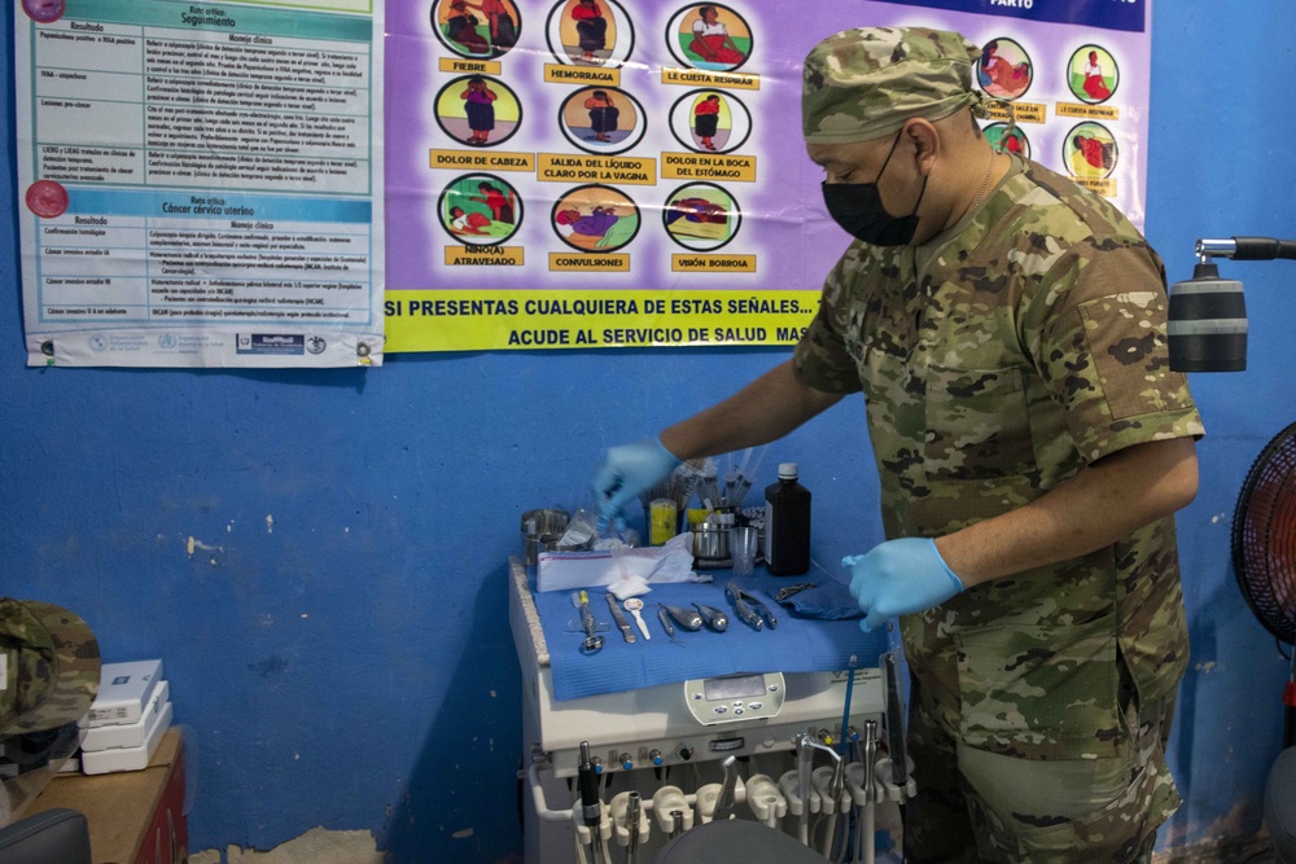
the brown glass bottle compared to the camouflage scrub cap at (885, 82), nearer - The camouflage scrub cap.
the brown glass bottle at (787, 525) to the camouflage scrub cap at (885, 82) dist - 0.8 m.
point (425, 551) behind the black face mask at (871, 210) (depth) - 0.5 m.
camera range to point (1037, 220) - 1.7 m.
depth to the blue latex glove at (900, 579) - 1.7 m.
